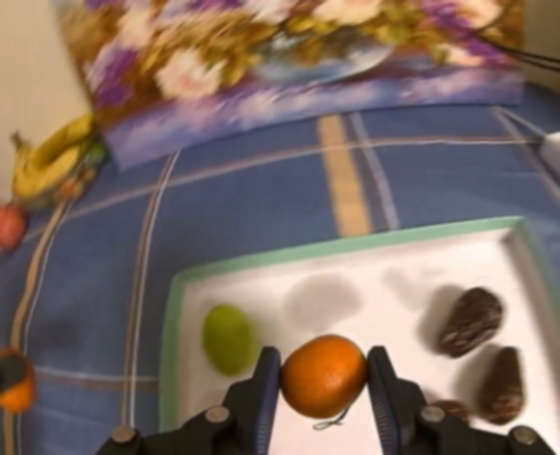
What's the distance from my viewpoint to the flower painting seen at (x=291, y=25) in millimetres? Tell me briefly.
307 millimetres from the camera.
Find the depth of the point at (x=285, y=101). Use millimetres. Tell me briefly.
Depth: 368 millimetres.
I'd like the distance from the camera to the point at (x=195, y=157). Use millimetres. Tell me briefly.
387 millimetres from the camera.
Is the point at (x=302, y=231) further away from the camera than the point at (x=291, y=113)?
no
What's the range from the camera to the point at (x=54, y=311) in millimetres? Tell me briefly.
Roughly 299 millimetres from the viewpoint.
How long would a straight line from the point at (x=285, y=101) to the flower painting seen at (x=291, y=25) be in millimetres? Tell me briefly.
Roughly 98 millimetres.
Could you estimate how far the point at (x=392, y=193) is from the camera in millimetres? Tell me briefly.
271 millimetres from the camera.
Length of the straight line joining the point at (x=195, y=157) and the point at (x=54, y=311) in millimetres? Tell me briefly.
Close to 261 millimetres.
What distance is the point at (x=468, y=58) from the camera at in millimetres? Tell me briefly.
Close to 306 millimetres.
